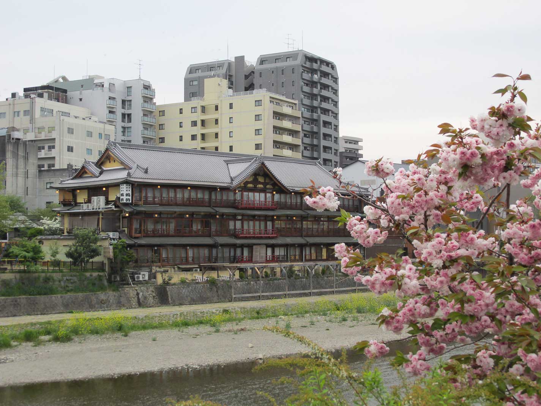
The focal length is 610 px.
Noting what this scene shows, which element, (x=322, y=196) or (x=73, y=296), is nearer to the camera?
(x=322, y=196)

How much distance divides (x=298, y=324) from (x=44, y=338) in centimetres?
1535

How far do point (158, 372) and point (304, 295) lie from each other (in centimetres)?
2549

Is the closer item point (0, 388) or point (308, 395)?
point (308, 395)

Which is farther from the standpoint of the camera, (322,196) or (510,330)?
(322,196)

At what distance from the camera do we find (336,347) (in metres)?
32.3

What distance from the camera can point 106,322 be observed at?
35.4 meters

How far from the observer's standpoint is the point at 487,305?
884cm

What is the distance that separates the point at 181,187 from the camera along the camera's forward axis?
50219mm

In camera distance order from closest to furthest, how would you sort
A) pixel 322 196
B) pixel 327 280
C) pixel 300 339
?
pixel 300 339 → pixel 322 196 → pixel 327 280

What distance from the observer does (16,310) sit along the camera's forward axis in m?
38.0

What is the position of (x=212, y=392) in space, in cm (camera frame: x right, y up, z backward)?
(-227, -735, -2370)

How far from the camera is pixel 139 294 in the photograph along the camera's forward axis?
4328cm

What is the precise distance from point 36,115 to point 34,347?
55.2m

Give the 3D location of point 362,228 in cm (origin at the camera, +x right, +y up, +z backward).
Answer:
(173, -48, -1153)

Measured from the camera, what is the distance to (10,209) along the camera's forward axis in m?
60.7

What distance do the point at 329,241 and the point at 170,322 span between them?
24.3 metres

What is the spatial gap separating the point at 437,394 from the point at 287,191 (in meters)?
47.0

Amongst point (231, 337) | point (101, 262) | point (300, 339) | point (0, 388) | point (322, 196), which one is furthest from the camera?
point (101, 262)

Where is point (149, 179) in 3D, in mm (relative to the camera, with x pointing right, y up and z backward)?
(-9515, 1820, -48031)

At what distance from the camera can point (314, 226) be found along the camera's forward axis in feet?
194

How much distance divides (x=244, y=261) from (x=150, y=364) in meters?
25.4

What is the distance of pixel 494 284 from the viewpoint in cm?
831
